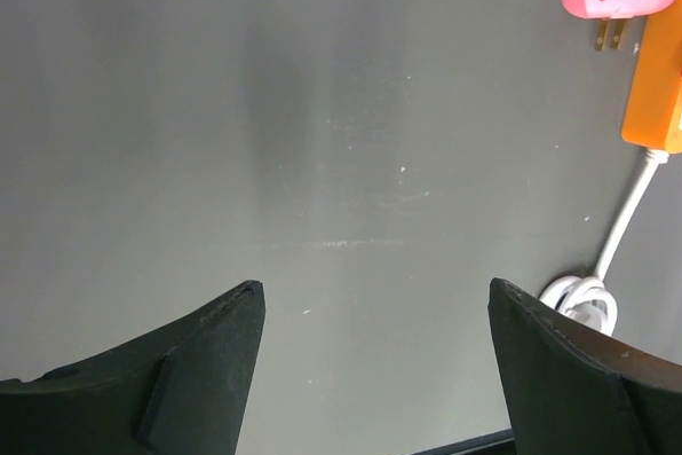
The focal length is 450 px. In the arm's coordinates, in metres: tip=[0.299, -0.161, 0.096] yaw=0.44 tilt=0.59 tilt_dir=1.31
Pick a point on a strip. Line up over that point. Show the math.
Strip: pixel (669, 84)
Going straight down, the gripper lands at: (309, 208)
Gap right in the picture: about 0.196 m
Gap up in the picture: about 0.050 m
Picture right, in the arm's axes = (cos(yaw), sin(yaw)) = (cos(0.44), sin(0.44)) = (0.905, 0.426)
Picture up, in the arm's axes = (-sin(yaw), cos(yaw)) = (-0.426, 0.905)
Move = gap right * picture right + gap up * picture up = 0.196 * (0.905, 0.426) + 0.050 * (-0.426, 0.905) = (0.156, 0.129) m
New position = tip + move = (0.299, -0.161) + (0.156, 0.129) = (0.455, -0.032) m
Distance to move = sqrt(0.156^2 + 0.129^2) = 0.202 m
Lined up before moving (within 0.02 m)? 0.202 >= 0.02, so no
